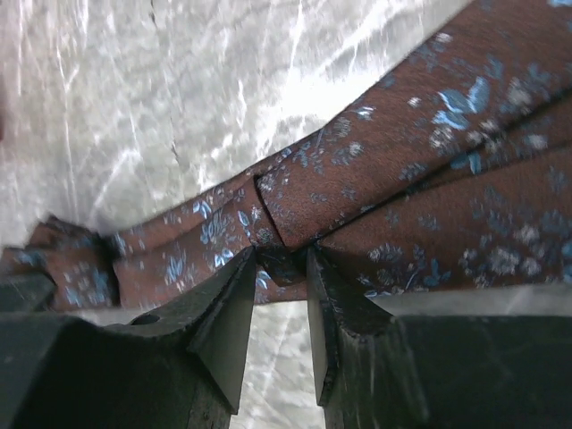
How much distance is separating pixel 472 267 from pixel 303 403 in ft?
0.397

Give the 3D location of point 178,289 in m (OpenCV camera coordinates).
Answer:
(-0.063, 0.042, 0.192)

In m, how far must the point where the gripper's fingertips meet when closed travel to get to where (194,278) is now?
0.058

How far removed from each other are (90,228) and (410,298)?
0.811 feet

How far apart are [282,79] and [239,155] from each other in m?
0.041

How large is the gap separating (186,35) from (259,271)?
0.116 meters

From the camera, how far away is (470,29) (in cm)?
9.3

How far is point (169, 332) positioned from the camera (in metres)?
0.059

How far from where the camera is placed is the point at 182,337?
0.198 ft

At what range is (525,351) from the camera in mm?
31

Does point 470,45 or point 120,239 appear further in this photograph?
point 120,239

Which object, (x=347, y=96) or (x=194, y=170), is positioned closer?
(x=347, y=96)

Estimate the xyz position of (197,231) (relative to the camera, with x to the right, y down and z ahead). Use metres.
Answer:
(-0.050, 0.010, 0.183)

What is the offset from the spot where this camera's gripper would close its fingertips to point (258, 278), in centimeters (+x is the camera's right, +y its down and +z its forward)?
(-1.0, 1.1, 0.9)

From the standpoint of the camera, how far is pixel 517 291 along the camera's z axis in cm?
11.0

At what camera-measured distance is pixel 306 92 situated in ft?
0.447

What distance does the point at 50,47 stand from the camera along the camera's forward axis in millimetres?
241

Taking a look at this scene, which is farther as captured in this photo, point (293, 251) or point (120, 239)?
point (120, 239)

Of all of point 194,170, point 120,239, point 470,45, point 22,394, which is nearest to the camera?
point 22,394

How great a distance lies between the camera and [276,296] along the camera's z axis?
15.9cm

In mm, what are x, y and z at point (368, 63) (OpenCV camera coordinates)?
(26, -51, 120)

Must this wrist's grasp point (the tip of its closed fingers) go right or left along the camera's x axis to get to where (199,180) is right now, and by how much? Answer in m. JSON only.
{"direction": "left", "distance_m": 0.043}

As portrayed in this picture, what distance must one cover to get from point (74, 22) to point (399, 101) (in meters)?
0.218

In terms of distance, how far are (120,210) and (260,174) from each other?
13.8 centimetres

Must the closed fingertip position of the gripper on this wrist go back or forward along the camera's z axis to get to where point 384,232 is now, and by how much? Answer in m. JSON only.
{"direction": "back", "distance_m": 0.032}

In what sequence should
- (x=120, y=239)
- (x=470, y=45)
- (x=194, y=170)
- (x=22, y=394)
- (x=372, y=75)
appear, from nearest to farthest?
(x=22, y=394)
(x=470, y=45)
(x=372, y=75)
(x=194, y=170)
(x=120, y=239)

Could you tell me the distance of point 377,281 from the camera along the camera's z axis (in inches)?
4.77
